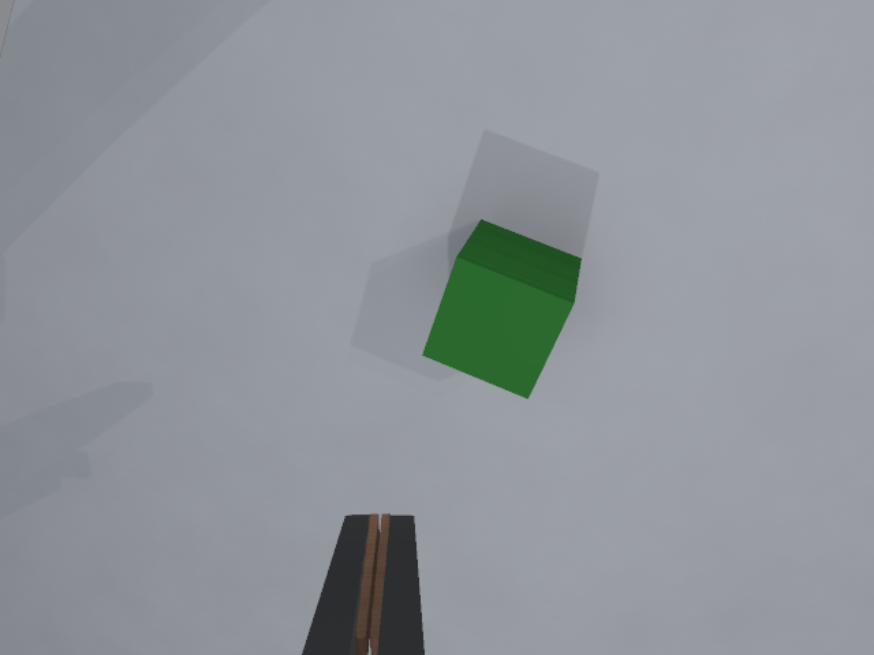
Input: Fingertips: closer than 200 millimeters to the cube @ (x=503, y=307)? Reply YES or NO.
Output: YES.
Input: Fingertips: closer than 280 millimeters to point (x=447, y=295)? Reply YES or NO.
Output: YES.
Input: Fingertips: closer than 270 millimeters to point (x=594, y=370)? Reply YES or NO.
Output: YES.
